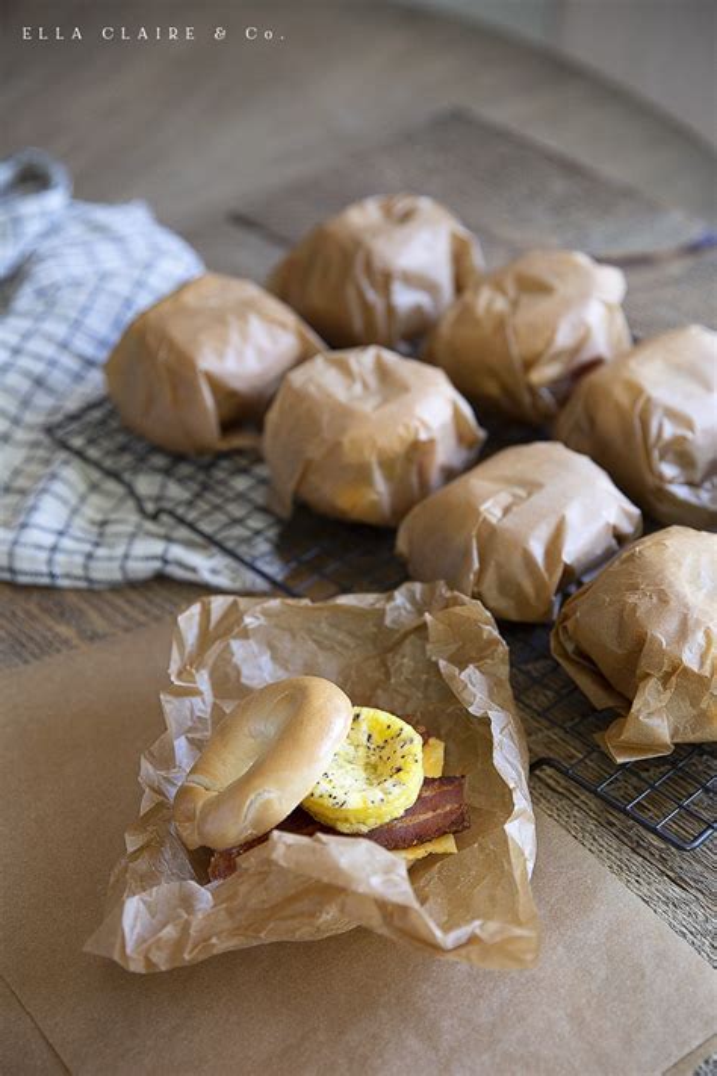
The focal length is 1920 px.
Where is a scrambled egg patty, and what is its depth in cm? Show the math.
Pixel: (369, 774)
Endpoints: (332, 827), (406, 724)
Size in pixels = √((406 - 332)² + (827 - 724)²) = 127 px
Real size ≈ 6.4 cm
Depth = focal length × real size / size in pixels = 1920 × 6.4 / 127 = 96.8 cm
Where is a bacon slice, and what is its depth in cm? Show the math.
Pixel: (391, 837)
Endpoints: (212, 858), (466, 804)
Size in pixels = √((466 - 212)² + (858 - 804)²) = 260 px
Real size ≈ 13.1 cm
Depth = focal length × real size / size in pixels = 1920 × 13.1 / 260 = 96.7 cm
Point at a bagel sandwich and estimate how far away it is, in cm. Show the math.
Pixel: (316, 777)
Endpoints: (186, 777), (462, 780)
Size in pixels = √((462 - 186)² + (780 - 777)²) = 276 px
Real size ≈ 13.8 cm
Depth = focal length × real size / size in pixels = 1920 × 13.8 / 276 = 96.0 cm
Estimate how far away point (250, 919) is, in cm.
91.4
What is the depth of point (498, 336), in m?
1.24
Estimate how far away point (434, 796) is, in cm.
97.7
